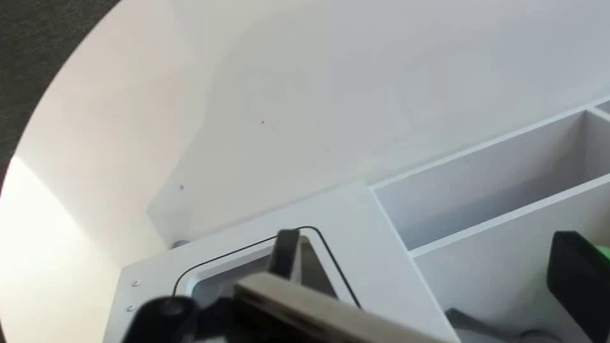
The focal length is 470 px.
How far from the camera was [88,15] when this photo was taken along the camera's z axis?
1.161 metres

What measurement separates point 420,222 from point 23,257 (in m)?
0.440

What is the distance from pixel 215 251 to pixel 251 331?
357mm

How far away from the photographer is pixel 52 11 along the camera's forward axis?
1.147 meters

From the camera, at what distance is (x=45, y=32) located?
3.824 ft

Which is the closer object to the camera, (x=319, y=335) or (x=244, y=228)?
(x=319, y=335)

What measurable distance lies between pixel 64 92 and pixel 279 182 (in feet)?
0.758

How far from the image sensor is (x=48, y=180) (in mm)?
509

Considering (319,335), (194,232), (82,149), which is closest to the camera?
(319,335)

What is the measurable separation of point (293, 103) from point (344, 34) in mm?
89

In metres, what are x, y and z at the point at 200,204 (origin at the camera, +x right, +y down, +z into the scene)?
(-0.118, 0.038, 0.540)

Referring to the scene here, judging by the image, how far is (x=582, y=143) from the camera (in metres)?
0.479

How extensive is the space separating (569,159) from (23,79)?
1.228m

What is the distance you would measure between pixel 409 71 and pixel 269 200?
0.215 m

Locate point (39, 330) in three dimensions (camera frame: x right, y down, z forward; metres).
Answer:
(-0.320, 0.193, 0.588)

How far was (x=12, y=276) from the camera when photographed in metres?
0.554

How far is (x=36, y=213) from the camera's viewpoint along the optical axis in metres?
0.522

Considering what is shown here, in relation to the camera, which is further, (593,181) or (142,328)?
(593,181)

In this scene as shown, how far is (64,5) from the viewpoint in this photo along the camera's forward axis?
1.144 m

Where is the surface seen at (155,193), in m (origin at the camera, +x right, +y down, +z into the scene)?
(-0.164, 0.025, 0.530)

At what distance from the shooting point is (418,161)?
549mm

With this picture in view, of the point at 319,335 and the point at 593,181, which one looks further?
the point at 593,181

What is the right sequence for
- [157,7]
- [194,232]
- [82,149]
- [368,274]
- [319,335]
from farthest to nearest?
1. [194,232]
2. [82,149]
3. [157,7]
4. [368,274]
5. [319,335]
